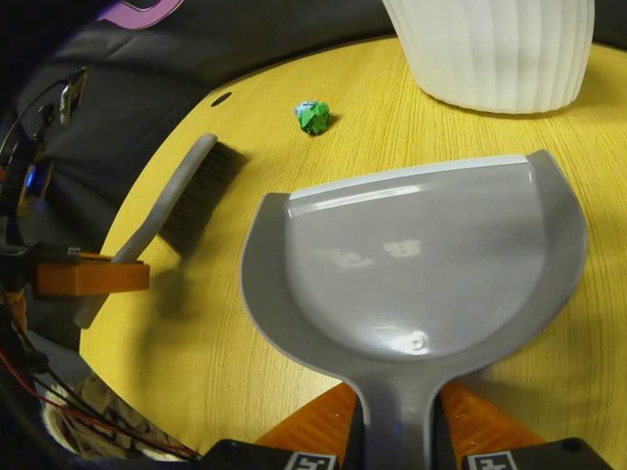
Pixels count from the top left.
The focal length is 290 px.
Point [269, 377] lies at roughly 18.0 cm from the camera.
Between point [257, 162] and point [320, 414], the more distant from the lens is point [257, 162].
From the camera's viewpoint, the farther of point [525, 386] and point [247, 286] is point [247, 286].
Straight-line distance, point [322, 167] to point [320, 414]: 22.4 cm.
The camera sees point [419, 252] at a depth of 16.9 cm.
